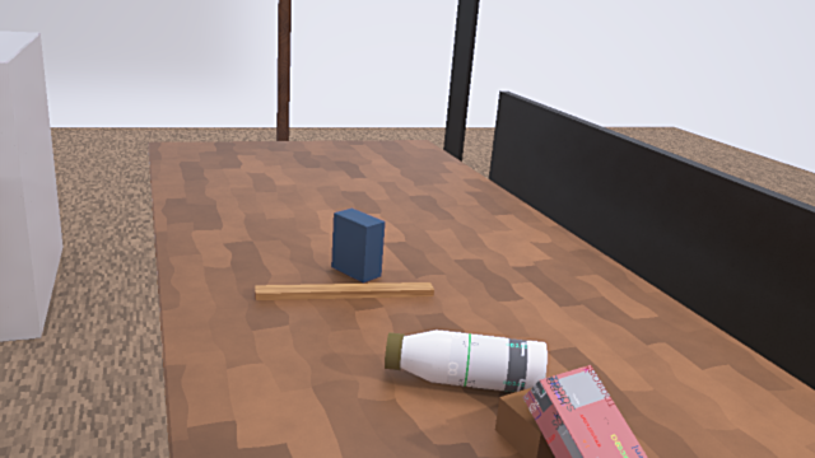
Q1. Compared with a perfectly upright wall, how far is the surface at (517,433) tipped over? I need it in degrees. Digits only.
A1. 0

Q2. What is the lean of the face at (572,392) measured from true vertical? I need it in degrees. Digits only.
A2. 59

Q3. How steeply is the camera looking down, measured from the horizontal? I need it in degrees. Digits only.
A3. 20

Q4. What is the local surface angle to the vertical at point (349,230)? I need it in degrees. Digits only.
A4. 0

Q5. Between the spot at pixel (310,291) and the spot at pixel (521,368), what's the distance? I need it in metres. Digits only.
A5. 0.244

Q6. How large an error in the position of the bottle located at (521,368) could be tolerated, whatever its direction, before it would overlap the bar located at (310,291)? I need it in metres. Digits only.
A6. 0.126

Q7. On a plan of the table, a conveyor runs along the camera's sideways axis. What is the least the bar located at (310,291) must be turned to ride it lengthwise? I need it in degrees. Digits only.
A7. 12

